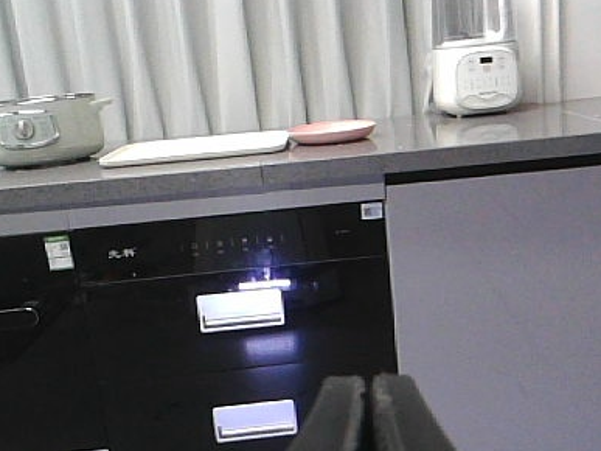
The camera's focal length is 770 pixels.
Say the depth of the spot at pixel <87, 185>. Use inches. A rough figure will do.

About 57 inches

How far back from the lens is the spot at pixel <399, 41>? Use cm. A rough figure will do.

About 197 centimeters

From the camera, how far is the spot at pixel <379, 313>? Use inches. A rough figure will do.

About 59 inches

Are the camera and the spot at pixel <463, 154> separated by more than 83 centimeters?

Yes

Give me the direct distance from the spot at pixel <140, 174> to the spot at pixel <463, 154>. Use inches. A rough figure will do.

About 23 inches

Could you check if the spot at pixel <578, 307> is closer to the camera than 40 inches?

No

